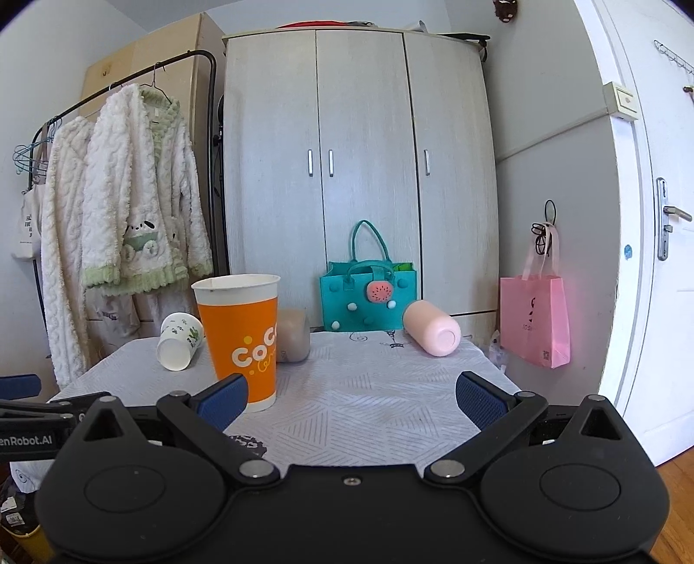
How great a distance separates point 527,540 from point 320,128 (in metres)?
1.211

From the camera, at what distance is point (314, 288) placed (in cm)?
115.7

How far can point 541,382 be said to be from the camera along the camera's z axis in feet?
3.008

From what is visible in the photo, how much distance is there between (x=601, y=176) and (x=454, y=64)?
0.825 m

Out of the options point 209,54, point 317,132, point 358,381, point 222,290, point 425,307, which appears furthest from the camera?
point 317,132

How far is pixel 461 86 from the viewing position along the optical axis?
3.443 feet

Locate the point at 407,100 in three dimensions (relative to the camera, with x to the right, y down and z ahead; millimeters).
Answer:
(225, -775, 1045)

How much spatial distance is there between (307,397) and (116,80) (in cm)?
178.6

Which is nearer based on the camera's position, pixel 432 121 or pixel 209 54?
pixel 209 54

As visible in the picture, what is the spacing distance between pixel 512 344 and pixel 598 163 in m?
0.670

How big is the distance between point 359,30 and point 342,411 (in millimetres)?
1361

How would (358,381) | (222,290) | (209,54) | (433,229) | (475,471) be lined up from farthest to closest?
(433,229) → (209,54) → (358,381) → (222,290) → (475,471)

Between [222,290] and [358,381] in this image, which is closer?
[222,290]

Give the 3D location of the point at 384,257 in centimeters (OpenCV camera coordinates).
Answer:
(12.6, -16.6, 115.2)

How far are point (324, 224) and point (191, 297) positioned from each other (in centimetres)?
58.5

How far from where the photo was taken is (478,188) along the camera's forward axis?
3.785 feet

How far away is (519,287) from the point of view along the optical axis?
0.963m

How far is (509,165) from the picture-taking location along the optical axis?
107.6 cm

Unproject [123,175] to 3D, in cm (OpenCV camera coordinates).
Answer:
(-59.1, -33.4, 64.4)

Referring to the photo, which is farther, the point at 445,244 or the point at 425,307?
the point at 445,244

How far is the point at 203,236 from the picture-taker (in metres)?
1.026

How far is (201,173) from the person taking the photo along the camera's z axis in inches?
42.75

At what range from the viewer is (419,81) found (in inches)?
40.57
